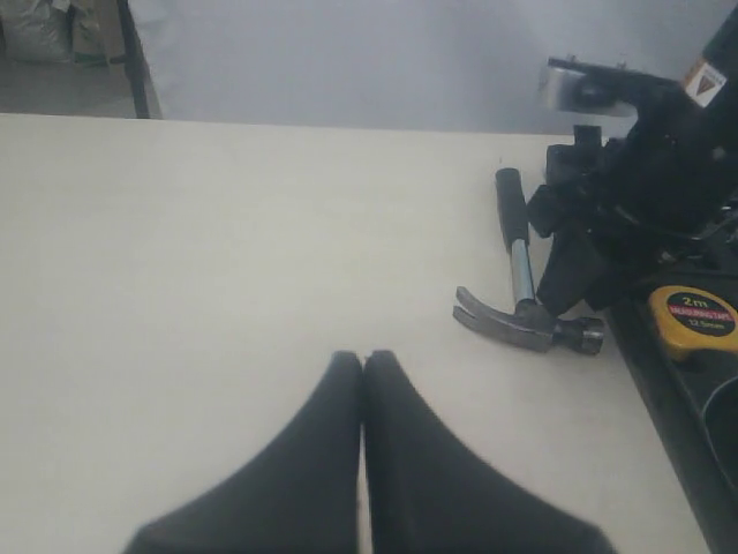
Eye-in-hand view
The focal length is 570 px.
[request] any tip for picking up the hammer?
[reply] Grip it firmly near the head, since most of the weight is there.
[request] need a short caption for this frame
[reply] Robot workspace with hand tools
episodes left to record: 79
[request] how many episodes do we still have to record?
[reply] There are 79 episodes left to record.
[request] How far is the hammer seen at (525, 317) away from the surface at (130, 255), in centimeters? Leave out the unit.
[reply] 28.6
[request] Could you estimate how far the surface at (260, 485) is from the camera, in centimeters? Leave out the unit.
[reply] 6.7
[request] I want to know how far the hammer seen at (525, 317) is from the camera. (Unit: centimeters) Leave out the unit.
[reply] 35.5
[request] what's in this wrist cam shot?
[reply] A pale tabletop with a few tools at the right, including a claw hammer and a yellow measuring tape, next to a black robotic gripper, with another dark pair of fingers at the bottom edge.
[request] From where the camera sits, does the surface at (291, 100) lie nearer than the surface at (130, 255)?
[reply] No.
